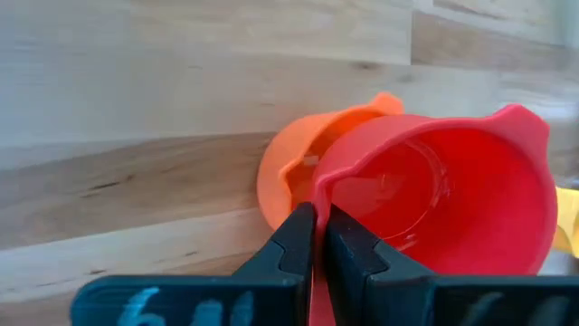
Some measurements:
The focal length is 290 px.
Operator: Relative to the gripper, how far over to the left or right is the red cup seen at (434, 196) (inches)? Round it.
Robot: Right: 2 inches.
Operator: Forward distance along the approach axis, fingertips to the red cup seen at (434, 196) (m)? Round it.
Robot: 0.03 metres.
